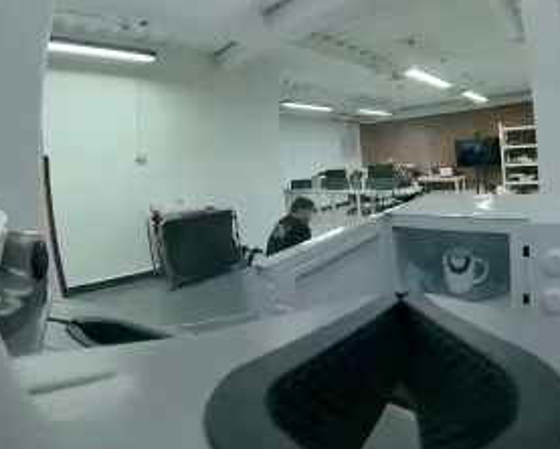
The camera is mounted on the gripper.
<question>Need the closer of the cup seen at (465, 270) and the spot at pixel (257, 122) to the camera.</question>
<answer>cup seen at (465, 270)</answer>
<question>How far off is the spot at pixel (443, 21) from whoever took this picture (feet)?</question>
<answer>7.7</answer>
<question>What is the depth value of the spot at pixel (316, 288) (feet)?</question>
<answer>1.8</answer>
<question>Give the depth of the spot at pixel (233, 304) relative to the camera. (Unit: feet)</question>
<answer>9.2</answer>
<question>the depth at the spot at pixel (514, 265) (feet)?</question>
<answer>1.5</answer>
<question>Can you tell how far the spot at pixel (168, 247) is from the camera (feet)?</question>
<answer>10.5</answer>
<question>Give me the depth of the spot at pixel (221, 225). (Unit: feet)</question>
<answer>11.5</answer>
